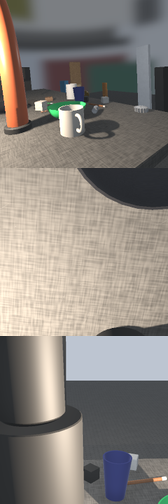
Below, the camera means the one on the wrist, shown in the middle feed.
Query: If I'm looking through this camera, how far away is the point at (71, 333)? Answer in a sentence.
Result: It's 0.461 m away.
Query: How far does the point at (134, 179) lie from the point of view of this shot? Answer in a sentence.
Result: The depth is 0.333 m.
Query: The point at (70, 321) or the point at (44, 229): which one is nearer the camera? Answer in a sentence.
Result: That would be the point at (44, 229).
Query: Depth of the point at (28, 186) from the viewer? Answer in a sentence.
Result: I'd estimate 0.354 m.
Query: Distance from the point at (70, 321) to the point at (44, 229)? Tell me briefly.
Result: Estimated: 0.144 m.
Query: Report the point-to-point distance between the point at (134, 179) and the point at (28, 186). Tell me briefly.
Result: Somewhere around 0.117 m.
